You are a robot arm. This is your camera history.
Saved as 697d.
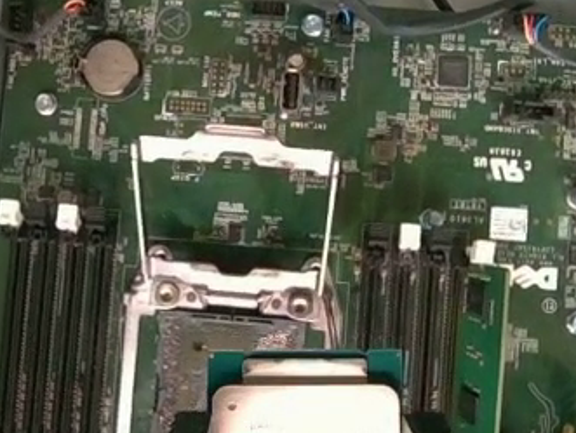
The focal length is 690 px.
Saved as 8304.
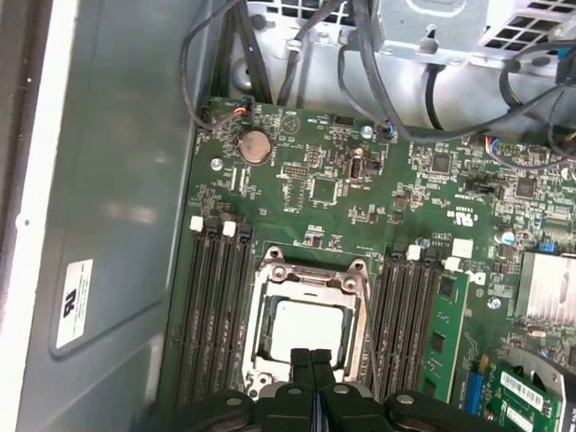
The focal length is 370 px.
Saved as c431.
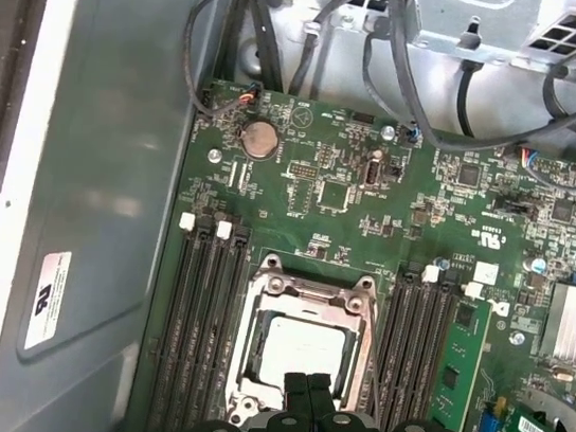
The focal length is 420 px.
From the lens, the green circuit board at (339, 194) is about twenty-four centimetres away.
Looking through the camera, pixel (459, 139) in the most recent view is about twenty-four centimetres away.
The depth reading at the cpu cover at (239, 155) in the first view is twenty-four centimetres.
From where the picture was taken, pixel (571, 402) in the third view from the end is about twenty-five centimetres away.
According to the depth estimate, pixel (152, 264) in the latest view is twenty-three centimetres from the camera.
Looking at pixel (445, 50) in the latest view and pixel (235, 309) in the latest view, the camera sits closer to pixel (445, 50) in the latest view.
